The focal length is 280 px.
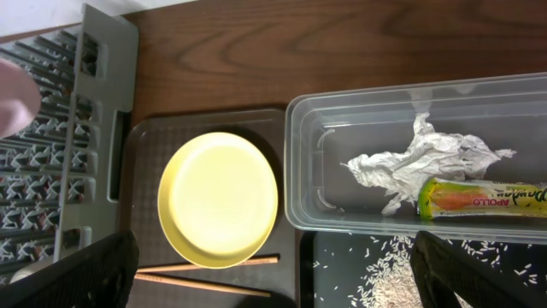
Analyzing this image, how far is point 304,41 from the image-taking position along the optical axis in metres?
0.399

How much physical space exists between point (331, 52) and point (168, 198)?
1.040 ft

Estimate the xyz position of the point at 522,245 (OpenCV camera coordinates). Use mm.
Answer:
(262, 97, 287)

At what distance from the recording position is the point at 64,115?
1.620ft

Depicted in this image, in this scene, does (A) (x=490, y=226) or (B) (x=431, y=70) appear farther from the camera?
(B) (x=431, y=70)

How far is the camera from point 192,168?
0.420 meters

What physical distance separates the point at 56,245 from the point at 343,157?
391mm

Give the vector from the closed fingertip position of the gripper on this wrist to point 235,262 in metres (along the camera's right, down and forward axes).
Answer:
(-0.047, 0.109, 0.270)

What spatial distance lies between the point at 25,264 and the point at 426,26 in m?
0.744

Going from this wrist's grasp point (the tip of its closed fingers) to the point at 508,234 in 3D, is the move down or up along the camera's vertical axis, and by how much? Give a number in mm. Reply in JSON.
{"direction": "down", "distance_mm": 32}

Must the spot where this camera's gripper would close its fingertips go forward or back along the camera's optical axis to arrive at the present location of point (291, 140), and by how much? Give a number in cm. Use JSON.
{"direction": "forward", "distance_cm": 18.3}

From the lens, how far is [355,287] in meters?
0.331

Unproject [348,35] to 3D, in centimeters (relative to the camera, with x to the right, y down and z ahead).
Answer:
(10.6, -16.1, 38.0)

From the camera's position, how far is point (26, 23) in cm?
56.1

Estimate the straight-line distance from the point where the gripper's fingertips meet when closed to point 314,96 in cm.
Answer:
20.6

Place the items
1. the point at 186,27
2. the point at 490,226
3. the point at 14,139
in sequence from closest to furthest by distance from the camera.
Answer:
the point at 490,226 < the point at 186,27 < the point at 14,139

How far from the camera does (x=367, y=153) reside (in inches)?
13.63

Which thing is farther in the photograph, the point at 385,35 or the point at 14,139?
the point at 14,139

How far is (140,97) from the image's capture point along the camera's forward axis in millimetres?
479

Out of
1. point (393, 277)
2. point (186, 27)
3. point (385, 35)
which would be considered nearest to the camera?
point (393, 277)

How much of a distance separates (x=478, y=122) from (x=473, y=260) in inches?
12.24

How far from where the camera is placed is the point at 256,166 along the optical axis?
388 mm

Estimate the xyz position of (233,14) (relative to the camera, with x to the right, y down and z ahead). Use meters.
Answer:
(-0.060, -0.221, 0.443)

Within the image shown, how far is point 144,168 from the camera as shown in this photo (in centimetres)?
45.3

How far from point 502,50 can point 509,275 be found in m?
0.251

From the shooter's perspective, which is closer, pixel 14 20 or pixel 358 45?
pixel 358 45

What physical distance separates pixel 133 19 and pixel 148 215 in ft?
1.179
